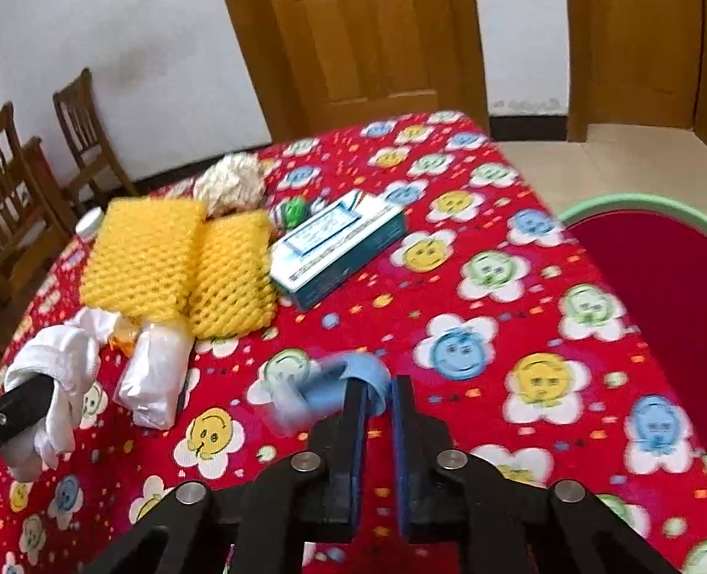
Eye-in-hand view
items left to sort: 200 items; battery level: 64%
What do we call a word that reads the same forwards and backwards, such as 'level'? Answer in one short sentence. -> It is called a palindrome.
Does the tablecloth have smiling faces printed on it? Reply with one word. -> Yes
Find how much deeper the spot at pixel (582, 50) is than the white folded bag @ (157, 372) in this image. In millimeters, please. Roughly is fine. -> about 870 mm
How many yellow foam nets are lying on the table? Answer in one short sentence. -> There are two yellow foam nets on the table.
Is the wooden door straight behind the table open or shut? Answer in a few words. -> It is shut.
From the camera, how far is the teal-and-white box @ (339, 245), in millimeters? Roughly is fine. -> about 221 mm
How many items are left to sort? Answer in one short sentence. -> There are 200 items left to sort.
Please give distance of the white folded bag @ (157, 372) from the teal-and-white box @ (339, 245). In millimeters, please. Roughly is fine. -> about 127 mm
